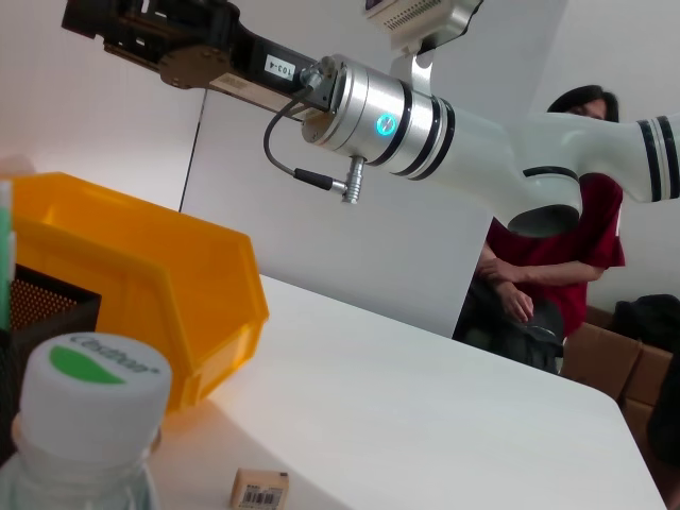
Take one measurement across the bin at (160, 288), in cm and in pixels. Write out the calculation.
Physical size ≈ 23.4 cm
Opposite edges: (56, 173), (245, 362)
Size in pixels = √((245 - 56)² + (362 - 173)²) = 267 px
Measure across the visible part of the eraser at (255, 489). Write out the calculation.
Physical size ≈ 3.4 cm
Opposite edges: (232, 489), (288, 489)
Size in pixels = 288 - 232 = 56 px
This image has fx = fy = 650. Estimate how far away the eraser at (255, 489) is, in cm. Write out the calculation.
Depth = focal length · physical size / size in pixels = 650 · 3.4 / 56 = 39.5 cm
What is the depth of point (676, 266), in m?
2.756
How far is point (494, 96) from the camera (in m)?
0.787
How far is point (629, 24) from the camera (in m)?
2.553
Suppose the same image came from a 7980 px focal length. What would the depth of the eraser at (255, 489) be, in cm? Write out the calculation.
Depth = focal length · physical size / size in pixels = 7980 · 3.4 / 56 = 484.5 cm
